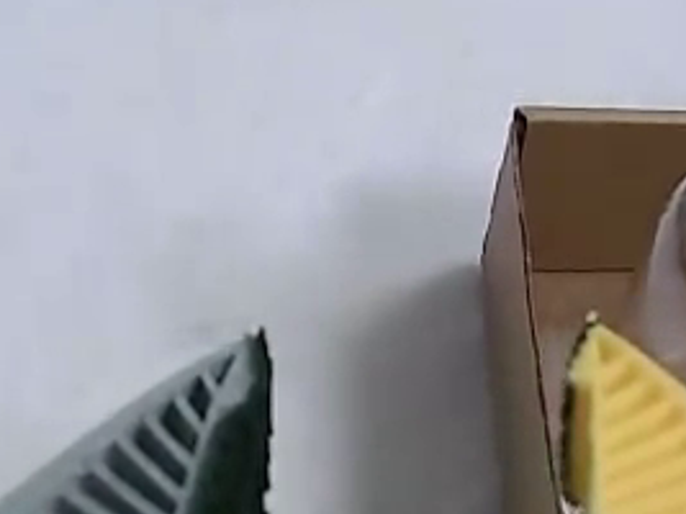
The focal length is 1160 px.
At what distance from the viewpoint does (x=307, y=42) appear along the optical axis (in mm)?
339

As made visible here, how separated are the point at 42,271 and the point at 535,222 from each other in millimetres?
121

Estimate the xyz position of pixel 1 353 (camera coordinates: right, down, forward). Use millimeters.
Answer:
(-78, 22, 271)

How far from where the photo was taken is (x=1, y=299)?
0.280 meters

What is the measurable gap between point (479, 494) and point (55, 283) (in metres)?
0.112

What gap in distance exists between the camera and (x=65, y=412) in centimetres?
26.2

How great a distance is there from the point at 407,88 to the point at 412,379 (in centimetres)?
9.6

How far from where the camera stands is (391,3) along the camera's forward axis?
1.154 ft

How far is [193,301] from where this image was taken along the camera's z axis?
28.1 centimetres

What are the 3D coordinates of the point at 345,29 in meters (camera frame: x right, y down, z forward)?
(0.001, -0.068, 0.344)

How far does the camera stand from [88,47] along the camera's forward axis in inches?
13.19

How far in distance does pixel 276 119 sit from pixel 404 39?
51 millimetres

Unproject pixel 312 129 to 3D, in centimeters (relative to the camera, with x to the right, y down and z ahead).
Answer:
(-0.9, -3.5, 31.8)

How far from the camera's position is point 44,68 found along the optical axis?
329mm

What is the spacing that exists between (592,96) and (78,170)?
5.73 inches

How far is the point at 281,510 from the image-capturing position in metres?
0.251

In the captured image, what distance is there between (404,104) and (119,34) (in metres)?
0.088

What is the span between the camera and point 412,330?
27.9cm
